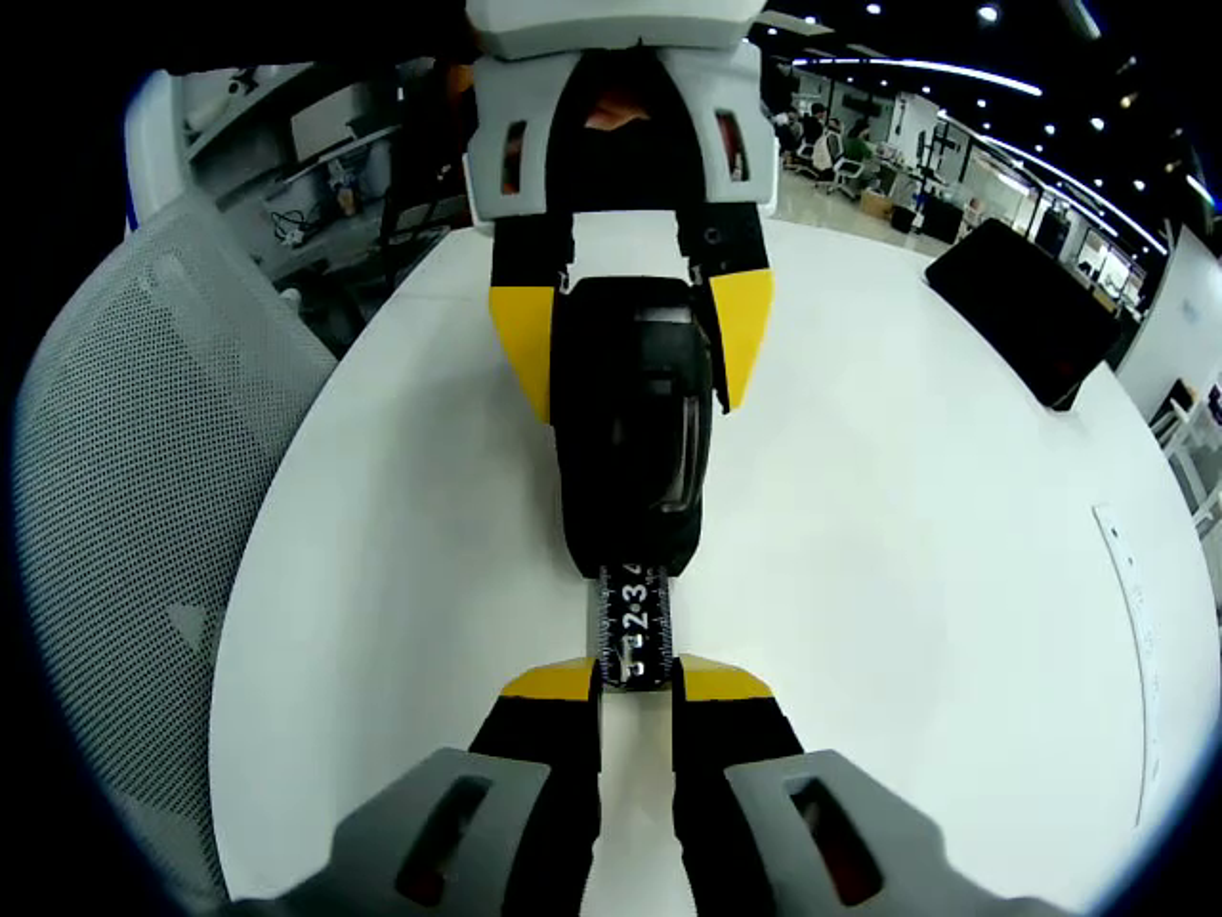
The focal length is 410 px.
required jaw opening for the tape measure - 0.022 m.
